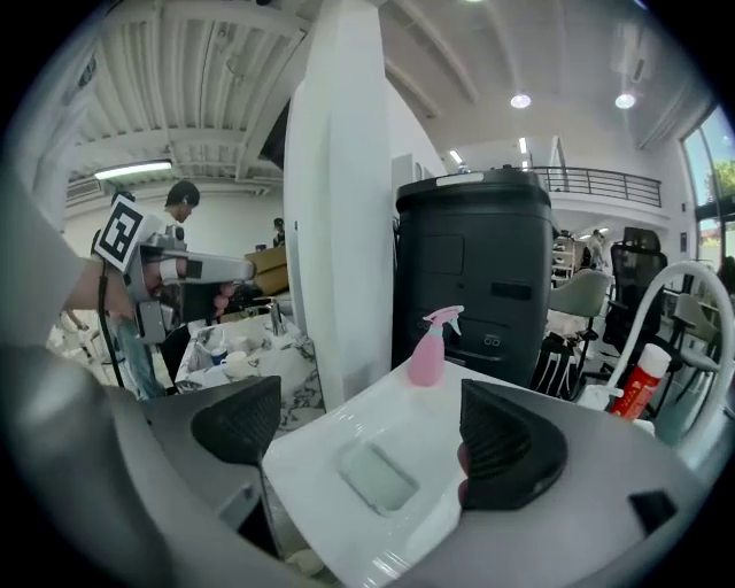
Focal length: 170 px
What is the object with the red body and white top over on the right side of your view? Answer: It's a red canister with a white cap, like a spray can.
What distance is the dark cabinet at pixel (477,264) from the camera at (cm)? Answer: Approx. 45.3 centimetres.
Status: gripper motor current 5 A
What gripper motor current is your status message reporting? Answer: The reported gripper motor current is 5 A.
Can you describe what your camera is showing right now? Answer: I see a bright, high-ceilinged workspace through a fisheye view, with my dark gripper jaws over a white surface that holds a pink spray bottle and a pale translucent container, and people and chairs further back.
